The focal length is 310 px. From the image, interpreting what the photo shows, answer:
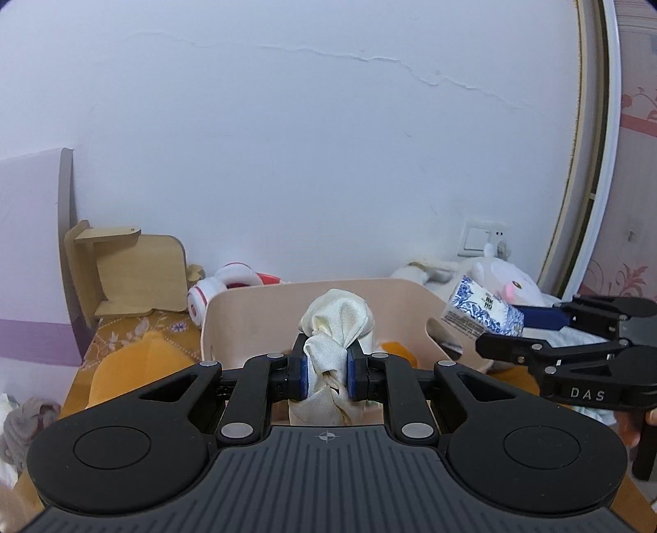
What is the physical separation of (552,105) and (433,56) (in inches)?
15.93

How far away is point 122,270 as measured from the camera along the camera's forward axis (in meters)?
0.429

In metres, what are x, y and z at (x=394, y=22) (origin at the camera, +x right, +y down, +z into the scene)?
(0.117, -0.442, 0.406)

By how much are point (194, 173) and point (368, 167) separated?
0.297 m

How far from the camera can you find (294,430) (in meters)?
0.061

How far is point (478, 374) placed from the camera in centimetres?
8.7

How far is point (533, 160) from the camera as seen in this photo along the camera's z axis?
612 mm

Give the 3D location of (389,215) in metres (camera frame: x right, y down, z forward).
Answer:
(0.115, -0.103, 0.573)

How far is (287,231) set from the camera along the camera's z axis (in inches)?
21.00

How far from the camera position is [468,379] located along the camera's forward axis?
0.085 meters

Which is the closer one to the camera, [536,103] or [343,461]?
[343,461]

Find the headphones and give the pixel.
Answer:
(230,283)

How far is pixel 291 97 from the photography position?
434 mm

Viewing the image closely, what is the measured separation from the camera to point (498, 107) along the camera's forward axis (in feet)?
1.728

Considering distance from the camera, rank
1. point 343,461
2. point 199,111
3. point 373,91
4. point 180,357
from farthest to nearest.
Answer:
point 373,91 → point 199,111 → point 180,357 → point 343,461

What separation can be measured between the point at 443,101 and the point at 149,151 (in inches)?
20.95

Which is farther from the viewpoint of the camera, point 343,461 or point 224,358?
point 224,358

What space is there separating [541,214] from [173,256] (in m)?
0.884
